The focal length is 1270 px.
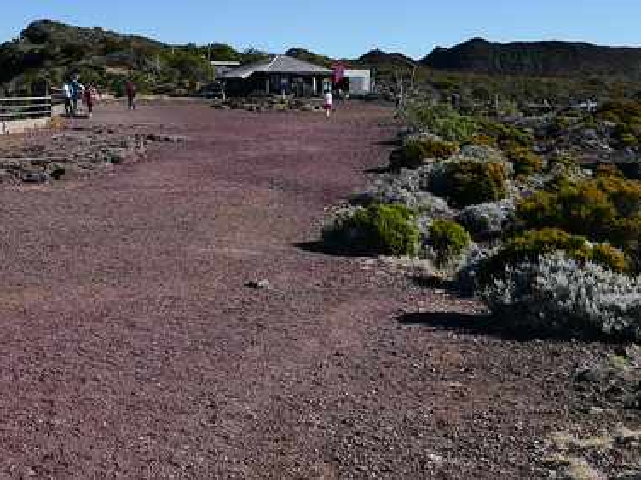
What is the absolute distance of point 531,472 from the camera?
512 cm

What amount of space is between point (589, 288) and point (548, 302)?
36 cm

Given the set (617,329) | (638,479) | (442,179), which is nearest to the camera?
(638,479)

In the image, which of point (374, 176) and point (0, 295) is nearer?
point (0, 295)

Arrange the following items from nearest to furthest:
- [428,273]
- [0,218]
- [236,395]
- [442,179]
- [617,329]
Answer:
[236,395] → [617,329] → [428,273] → [0,218] → [442,179]

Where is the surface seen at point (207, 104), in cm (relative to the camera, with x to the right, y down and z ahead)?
(-430, -514, 4785)

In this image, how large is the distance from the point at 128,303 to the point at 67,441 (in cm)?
324

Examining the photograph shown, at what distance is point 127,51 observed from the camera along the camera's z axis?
259 feet

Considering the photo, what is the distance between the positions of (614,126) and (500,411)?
3671 cm

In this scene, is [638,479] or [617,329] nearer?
[638,479]

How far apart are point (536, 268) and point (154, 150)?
14.9 meters

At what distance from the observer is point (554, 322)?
26.8 ft

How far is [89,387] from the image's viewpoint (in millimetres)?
6034

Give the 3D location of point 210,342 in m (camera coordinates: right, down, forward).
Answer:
(-0.63, 0.59, 7.23)

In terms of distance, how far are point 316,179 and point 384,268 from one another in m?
8.61

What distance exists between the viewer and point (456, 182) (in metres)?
17.6

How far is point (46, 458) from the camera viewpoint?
4921 millimetres

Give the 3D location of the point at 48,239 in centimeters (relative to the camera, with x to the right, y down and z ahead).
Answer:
(-251, -1, 1154)

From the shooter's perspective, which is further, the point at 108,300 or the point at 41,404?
the point at 108,300

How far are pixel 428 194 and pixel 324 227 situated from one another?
422 centimetres

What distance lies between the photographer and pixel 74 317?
7.77 meters

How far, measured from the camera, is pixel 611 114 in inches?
1961

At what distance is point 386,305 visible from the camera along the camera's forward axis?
8.89 meters
